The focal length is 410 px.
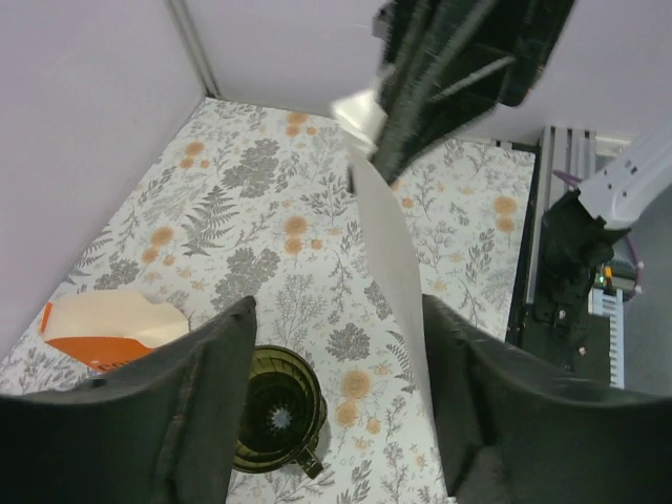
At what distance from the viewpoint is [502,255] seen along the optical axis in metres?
0.643

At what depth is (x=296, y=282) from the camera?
0.649 meters

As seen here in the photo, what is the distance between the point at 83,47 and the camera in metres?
0.643

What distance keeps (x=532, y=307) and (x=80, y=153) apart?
29.79 inches

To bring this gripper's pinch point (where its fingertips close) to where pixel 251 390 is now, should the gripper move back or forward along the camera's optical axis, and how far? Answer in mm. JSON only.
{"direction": "forward", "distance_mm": 255}

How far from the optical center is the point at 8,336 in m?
0.630

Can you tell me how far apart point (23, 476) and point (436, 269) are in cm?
62.1

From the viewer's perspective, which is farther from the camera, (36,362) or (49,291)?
(49,291)

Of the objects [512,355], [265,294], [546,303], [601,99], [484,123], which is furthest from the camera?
[484,123]

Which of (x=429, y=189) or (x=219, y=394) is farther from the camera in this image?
(x=429, y=189)

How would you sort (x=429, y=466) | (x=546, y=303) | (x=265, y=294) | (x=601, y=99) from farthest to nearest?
(x=601, y=99)
(x=265, y=294)
(x=546, y=303)
(x=429, y=466)

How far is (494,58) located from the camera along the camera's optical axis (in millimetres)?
161

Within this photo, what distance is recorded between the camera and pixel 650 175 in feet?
1.417

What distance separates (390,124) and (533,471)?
0.366 feet

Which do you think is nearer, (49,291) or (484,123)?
(49,291)

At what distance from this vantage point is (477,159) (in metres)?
0.754

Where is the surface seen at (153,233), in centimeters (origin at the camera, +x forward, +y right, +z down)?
(72.7, -33.4, -3.5)

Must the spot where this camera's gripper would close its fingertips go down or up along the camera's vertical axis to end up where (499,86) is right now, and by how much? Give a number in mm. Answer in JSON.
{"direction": "up", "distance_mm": 90}

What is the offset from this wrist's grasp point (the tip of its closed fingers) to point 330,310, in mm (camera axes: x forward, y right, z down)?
(470, -16, 66)

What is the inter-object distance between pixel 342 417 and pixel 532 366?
49.2 cm

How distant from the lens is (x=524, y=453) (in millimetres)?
66

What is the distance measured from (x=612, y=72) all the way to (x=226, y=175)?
69.1cm

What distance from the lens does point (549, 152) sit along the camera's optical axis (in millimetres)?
742

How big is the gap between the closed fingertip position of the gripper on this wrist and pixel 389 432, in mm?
433

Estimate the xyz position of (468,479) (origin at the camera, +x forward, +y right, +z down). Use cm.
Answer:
(9.5, 2.9, 5.2)

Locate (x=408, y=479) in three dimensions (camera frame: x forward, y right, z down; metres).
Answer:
(0.493, 0.080, 0.273)

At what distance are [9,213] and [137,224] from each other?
187mm
